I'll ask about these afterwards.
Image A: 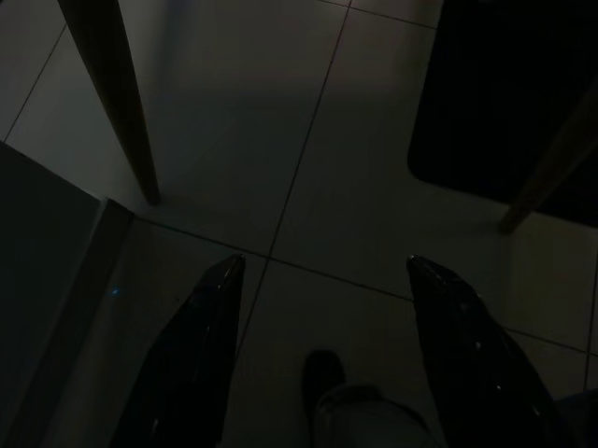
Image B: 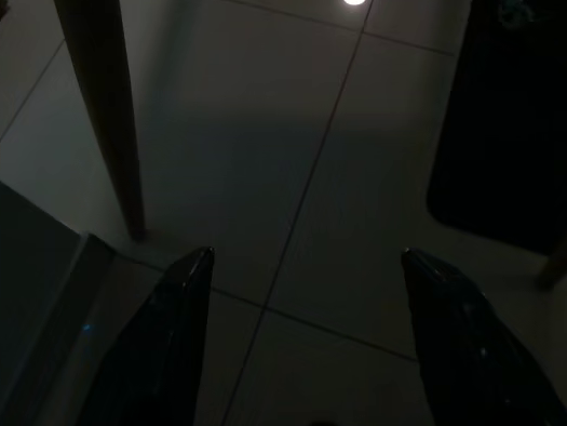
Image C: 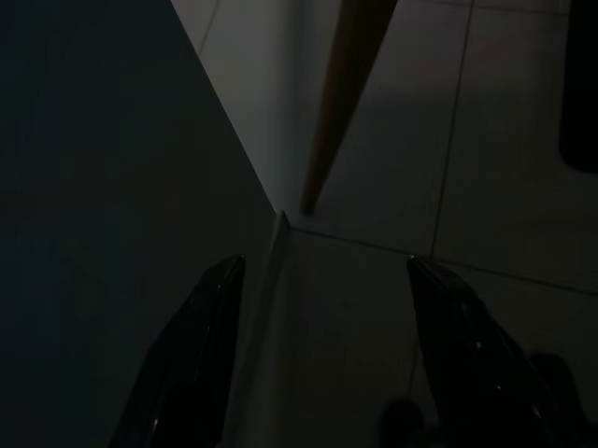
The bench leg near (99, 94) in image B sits 412 millimetres from the camera.
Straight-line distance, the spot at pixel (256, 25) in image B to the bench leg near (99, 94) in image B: 561 millimetres.
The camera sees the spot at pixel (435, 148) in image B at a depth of 808 millimetres.
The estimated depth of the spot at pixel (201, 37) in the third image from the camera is 890 millimetres.
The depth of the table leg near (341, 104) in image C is 448 millimetres.
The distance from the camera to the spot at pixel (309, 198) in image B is 777 millimetres.
